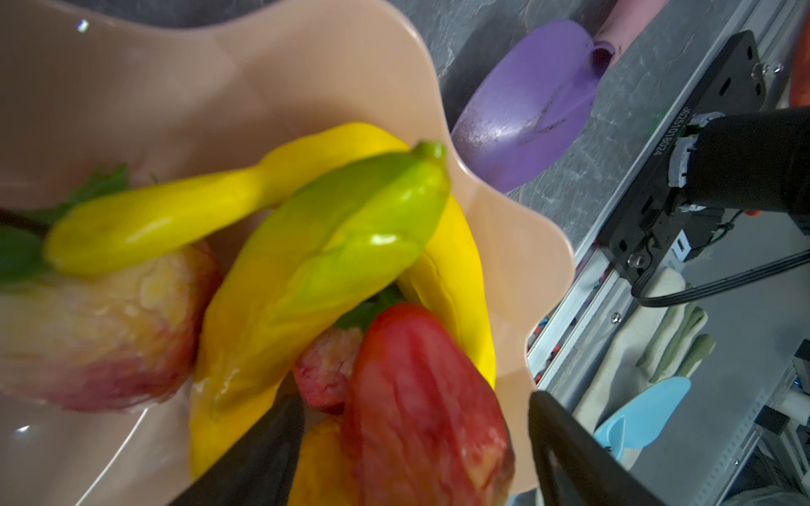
### Determine whether the red strawberry seen at (421, 349) is within 1.3 cm of the end-effector fingertips.
(a) No
(b) Yes
(a) No

### Please estimate the fingertips' distance from the scalloped bowl seen at (219, 88).
(a) 1.0 cm
(b) 2.2 cm
(c) 10.6 cm
(d) 4.8 cm
(c) 10.6 cm

